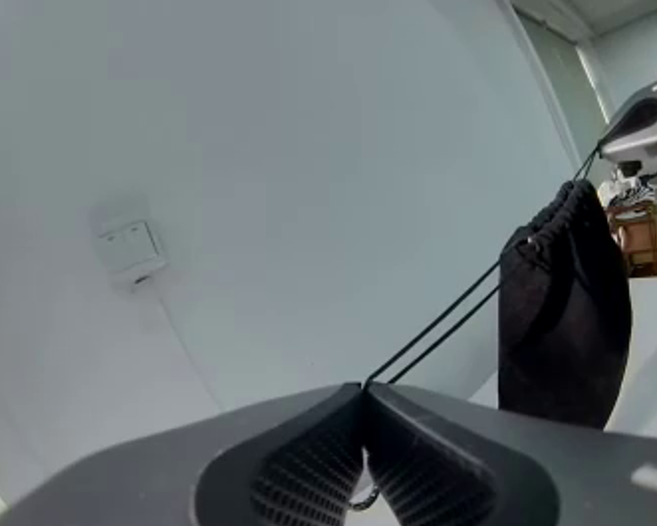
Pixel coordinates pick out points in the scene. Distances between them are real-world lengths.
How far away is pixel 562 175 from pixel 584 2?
11.329 feet

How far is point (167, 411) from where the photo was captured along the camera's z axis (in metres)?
0.436

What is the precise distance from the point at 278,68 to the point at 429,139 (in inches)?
17.54

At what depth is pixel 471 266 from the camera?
0.790 meters

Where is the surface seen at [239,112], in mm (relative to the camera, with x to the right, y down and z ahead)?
(-175, -282, 514)

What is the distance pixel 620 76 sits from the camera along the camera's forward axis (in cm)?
270.5

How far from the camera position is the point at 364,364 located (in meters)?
0.601

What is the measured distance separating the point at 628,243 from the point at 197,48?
9.212 ft

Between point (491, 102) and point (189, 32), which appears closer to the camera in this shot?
point (189, 32)

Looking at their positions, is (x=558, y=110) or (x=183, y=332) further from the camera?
(x=558, y=110)

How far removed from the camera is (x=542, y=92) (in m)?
1.305

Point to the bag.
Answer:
(562, 304)

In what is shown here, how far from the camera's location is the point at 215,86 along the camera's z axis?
0.494 m

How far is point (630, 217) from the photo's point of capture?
1566 millimetres

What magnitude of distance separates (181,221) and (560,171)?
172.9 centimetres

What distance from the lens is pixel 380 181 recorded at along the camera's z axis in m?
0.658

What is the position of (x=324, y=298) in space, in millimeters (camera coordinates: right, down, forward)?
(-8, 69, 573)

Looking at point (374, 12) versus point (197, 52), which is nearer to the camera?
point (197, 52)
